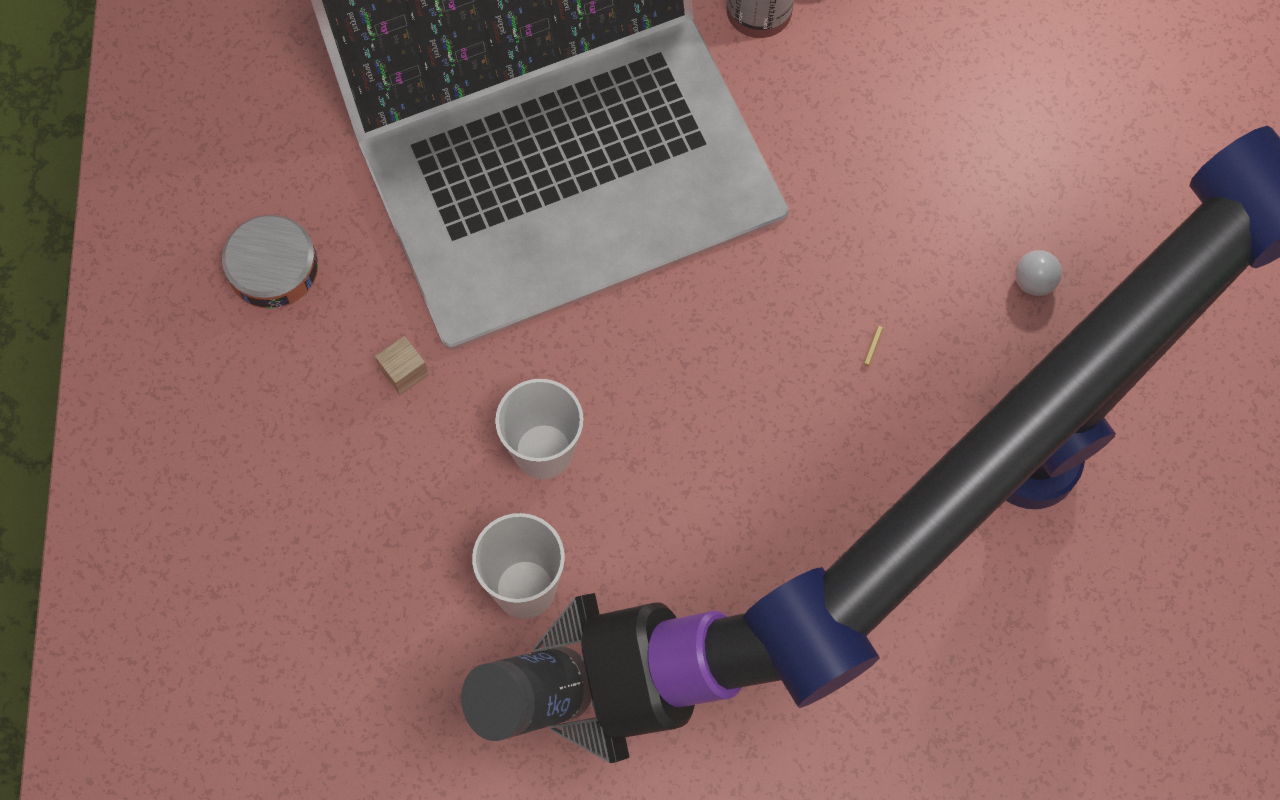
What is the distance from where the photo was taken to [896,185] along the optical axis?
1.733 meters

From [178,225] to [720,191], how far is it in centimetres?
51.8

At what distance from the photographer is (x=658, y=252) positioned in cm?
169.4

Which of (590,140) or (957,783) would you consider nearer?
(957,783)

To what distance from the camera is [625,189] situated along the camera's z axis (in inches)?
67.59

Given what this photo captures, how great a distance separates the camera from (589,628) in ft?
4.223

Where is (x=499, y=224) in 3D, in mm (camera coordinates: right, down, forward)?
(-133, -166, 1703)

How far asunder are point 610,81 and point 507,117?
0.352 feet

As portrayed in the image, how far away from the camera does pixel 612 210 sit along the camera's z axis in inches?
67.28

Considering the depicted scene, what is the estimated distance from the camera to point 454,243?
1696 mm

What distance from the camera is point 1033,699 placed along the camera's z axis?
5.120 ft

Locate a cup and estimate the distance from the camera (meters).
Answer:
[540,426], 1.641 meters

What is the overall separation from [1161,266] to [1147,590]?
49.0cm

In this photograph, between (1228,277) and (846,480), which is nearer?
(1228,277)

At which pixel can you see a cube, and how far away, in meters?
(402, 365), 1.630 meters

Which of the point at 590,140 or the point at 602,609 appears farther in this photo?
the point at 590,140

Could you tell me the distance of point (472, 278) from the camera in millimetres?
1684

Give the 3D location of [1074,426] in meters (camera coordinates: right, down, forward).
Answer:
(0.289, 0.018, 1.194)

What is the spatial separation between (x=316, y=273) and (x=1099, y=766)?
83.5 centimetres
